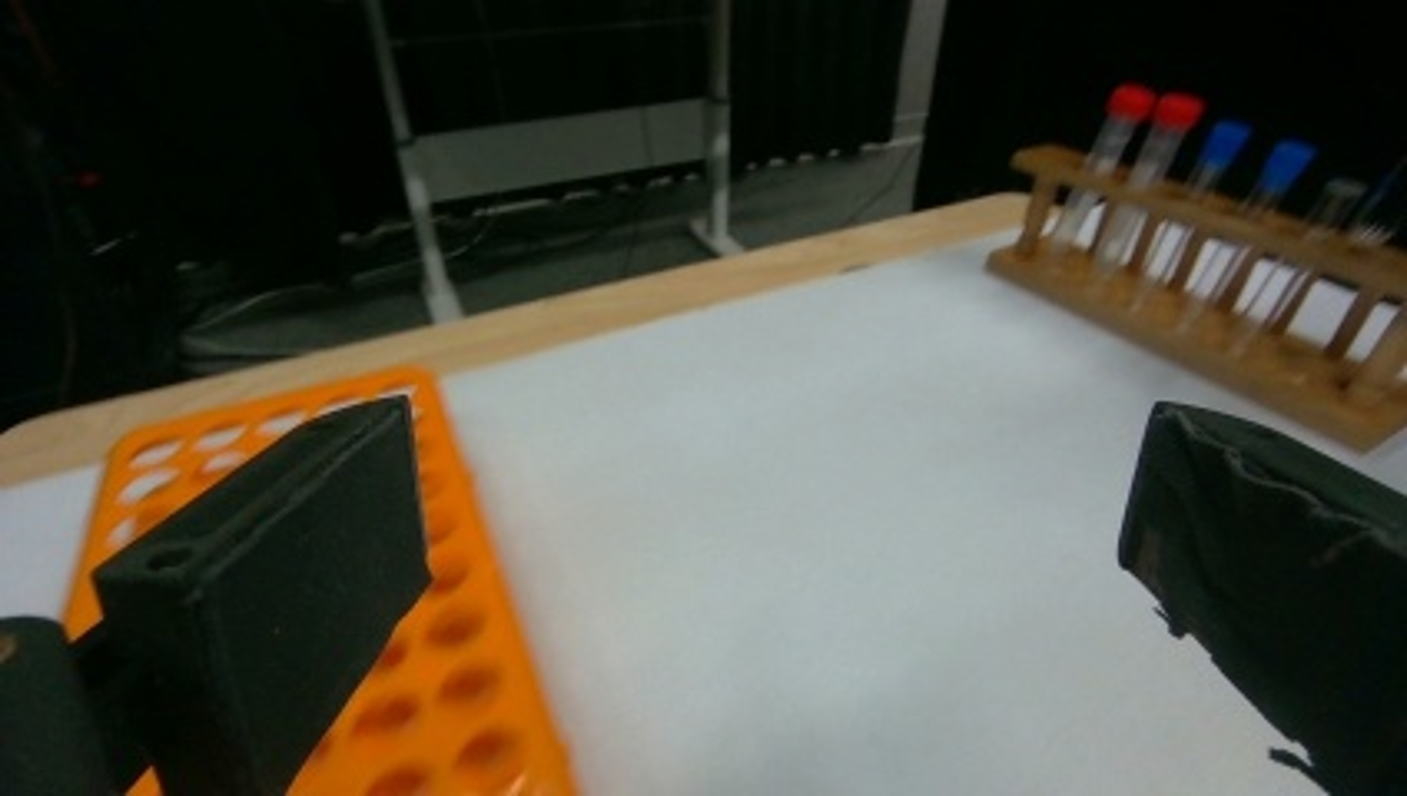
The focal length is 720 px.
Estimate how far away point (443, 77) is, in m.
1.713
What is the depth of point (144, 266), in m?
1.535
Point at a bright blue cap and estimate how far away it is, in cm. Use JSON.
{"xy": [1292, 154], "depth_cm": 35.4}
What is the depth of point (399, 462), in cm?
8.1
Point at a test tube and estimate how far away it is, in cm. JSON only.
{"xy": [1129, 101], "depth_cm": 40.1}
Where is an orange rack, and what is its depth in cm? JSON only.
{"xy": [443, 731], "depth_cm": 18.8}
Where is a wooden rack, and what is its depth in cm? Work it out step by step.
Location: (1342, 389)
Edge pixels: (1186, 365), (1234, 210)
Span in pixels = √((1234 − 1186)² + (365 − 210)²) = 162 px
Actual span ≈ 8.7 cm
Distance = focal length × actual span / span in pixels = 720 × 8.7 / 162 = 38.7 cm
